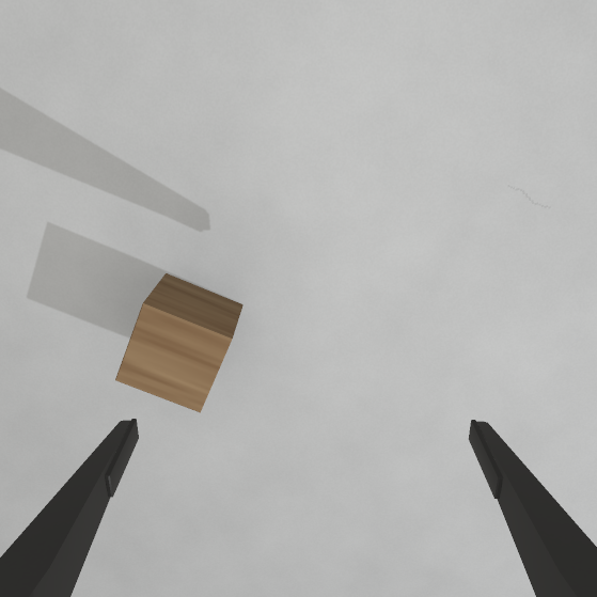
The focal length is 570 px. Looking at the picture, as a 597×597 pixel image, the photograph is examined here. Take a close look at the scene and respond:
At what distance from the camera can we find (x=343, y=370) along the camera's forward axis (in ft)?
0.717

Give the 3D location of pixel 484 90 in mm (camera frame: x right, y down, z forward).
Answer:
(59, -66, 181)

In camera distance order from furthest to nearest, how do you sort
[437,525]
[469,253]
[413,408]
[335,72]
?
[437,525] → [413,408] → [469,253] → [335,72]

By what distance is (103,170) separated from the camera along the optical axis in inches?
7.63

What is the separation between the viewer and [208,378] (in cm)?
18.7

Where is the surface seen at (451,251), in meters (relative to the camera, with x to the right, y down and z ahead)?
(0.054, -0.017, 0.201)

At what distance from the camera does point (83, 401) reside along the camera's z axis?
22.7 cm

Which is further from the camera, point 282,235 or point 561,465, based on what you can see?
point 561,465

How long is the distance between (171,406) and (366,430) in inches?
3.09

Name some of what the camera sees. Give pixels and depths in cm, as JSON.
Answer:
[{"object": "block", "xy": [179, 342], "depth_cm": 18.3}]

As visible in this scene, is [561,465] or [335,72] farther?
[561,465]

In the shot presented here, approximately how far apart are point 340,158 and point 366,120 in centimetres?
1.5

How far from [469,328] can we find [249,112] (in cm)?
11.0

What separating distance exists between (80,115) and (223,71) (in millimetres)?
50

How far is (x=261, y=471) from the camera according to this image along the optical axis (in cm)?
23.7

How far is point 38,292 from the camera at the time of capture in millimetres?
210

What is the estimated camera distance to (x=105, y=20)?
17.7 centimetres

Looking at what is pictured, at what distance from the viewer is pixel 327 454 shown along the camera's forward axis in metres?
0.233
